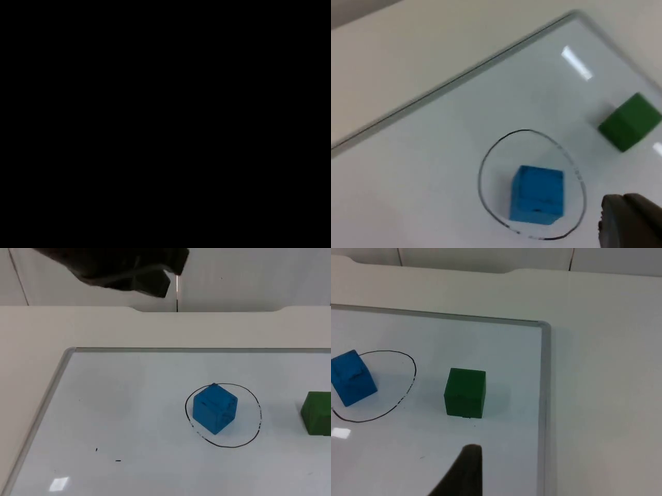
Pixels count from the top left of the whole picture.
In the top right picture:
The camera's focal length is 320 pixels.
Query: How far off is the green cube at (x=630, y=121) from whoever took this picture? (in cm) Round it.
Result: About 40 centimeters.
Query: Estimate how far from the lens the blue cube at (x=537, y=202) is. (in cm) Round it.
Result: It's 33 centimeters away.
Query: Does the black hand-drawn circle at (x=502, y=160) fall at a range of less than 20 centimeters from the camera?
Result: No
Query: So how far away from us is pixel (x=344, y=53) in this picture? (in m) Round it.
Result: Looks like 0.44 meters.
